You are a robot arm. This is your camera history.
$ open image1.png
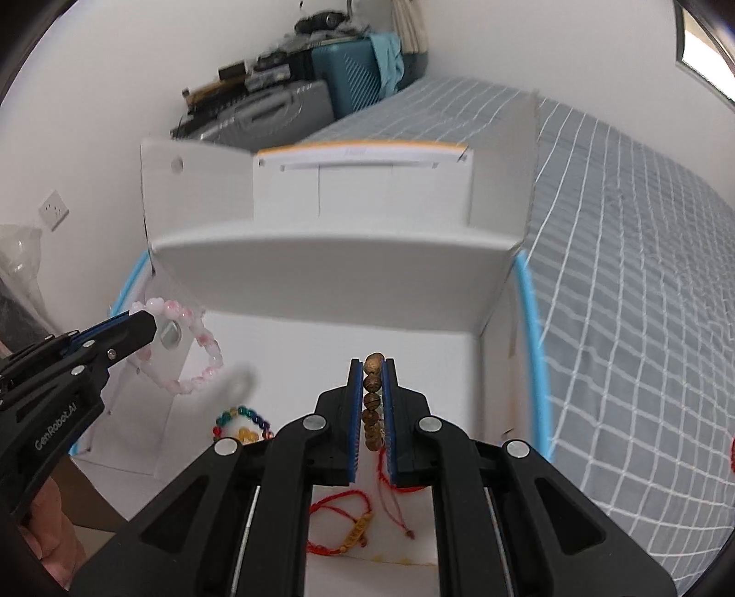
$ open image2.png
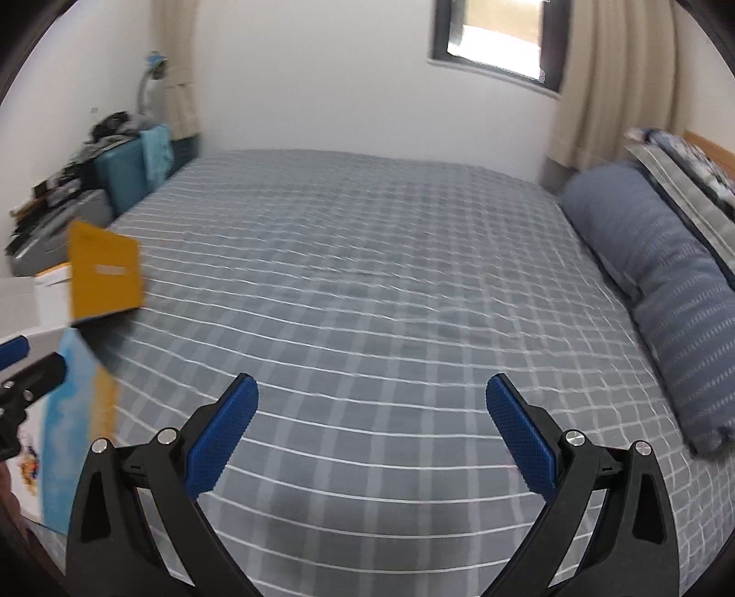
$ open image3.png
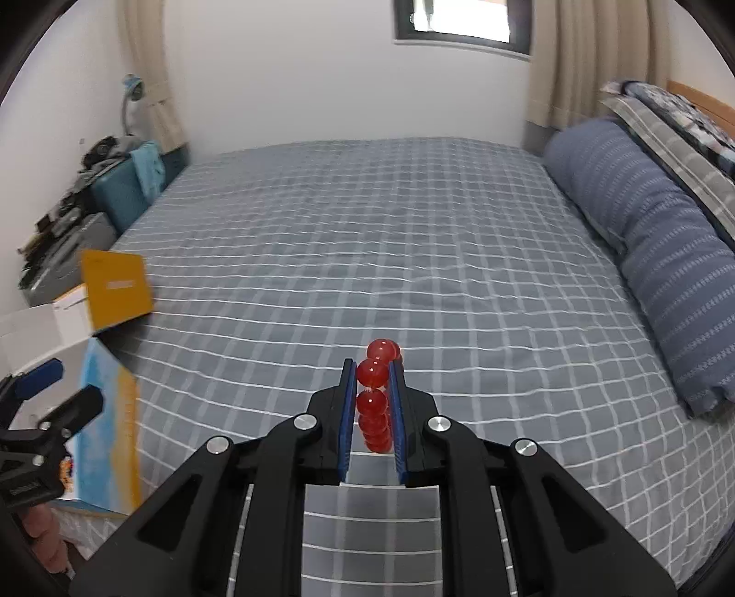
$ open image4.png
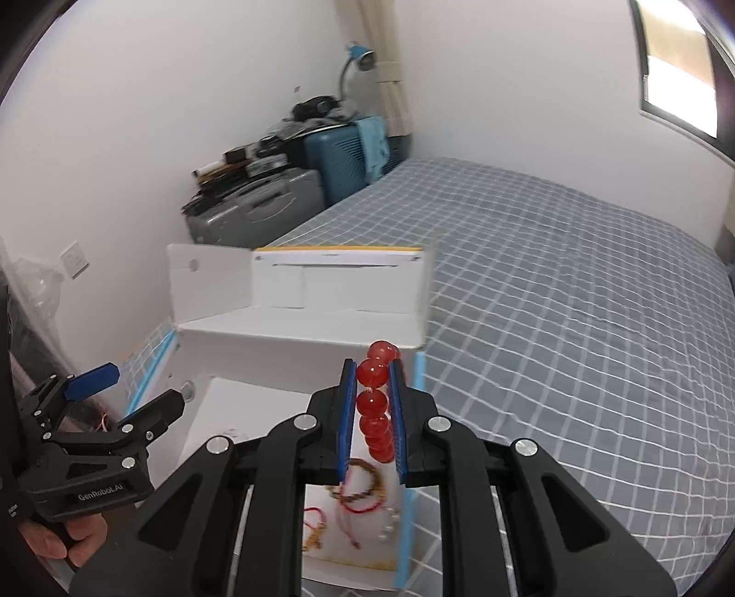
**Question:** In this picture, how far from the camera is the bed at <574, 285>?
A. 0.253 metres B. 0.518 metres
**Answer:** B

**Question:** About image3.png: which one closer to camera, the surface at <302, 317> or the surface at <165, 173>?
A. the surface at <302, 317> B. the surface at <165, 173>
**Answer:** A

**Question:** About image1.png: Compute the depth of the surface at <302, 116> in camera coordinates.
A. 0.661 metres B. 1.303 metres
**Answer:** A

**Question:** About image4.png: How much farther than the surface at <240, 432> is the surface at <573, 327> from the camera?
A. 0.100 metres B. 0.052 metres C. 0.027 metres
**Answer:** A

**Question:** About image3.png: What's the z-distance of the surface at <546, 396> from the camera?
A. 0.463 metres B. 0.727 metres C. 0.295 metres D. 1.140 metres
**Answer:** C

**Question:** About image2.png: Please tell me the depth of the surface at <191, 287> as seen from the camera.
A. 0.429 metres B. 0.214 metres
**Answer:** A

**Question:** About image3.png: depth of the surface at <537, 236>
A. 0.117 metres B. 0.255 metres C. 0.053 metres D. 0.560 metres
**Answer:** D

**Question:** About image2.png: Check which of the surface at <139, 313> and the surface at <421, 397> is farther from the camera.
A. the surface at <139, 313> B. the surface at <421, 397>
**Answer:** A

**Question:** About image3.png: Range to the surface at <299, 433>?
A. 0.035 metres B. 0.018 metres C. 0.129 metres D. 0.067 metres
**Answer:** D

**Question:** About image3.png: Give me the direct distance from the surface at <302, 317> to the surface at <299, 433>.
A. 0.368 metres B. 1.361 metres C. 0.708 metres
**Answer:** A

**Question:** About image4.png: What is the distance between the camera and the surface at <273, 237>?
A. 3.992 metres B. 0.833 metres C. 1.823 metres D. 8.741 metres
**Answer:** B

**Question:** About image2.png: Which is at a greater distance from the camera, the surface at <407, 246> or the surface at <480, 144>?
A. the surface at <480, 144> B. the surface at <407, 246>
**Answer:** A

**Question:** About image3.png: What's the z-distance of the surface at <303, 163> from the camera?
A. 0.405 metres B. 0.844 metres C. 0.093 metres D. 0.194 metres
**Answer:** B

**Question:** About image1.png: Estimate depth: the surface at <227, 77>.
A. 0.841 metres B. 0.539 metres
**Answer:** B

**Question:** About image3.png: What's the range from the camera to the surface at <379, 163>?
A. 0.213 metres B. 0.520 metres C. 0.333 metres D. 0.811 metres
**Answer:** D

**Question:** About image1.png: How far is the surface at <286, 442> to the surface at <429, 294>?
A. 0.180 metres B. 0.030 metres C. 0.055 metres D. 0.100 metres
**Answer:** A

